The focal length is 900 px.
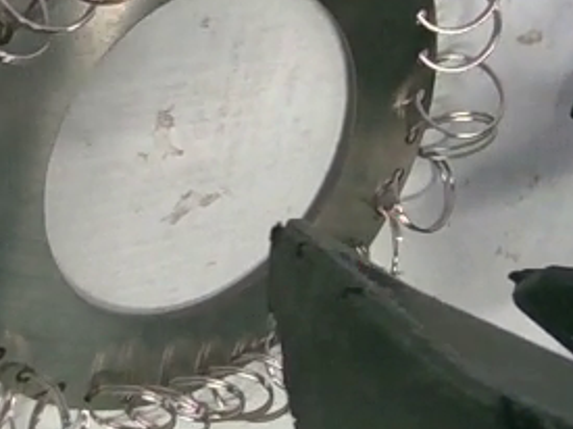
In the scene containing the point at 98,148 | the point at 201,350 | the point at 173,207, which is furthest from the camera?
the point at 201,350

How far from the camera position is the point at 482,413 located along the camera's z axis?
8.2cm

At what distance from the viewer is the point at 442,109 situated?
264 mm

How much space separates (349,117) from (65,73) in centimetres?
8.6

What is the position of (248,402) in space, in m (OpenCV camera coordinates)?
(-0.012, 0.054, 0.270)

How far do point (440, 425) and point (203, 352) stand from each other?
6.32 inches

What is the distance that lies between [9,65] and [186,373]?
0.108 m

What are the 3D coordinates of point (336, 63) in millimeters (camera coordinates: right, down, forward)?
(11, -37, 228)

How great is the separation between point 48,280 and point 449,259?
0.144 meters

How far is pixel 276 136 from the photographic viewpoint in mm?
226

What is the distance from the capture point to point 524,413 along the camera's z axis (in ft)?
0.260

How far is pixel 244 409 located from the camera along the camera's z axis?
0.884ft

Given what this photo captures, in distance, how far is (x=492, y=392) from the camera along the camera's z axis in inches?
3.34

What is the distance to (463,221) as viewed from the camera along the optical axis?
0.297 m

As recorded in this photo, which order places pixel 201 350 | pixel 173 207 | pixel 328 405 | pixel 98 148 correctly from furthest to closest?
pixel 201 350 → pixel 173 207 → pixel 98 148 → pixel 328 405

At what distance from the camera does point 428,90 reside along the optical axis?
0.833ft

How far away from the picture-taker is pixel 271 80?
21.7cm

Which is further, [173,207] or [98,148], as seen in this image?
[173,207]

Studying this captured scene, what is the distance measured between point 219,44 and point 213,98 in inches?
0.52

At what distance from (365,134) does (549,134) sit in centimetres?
8.2

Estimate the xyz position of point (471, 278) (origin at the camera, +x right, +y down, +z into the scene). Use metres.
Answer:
(0.057, 0.019, 0.317)

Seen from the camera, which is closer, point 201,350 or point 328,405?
point 328,405
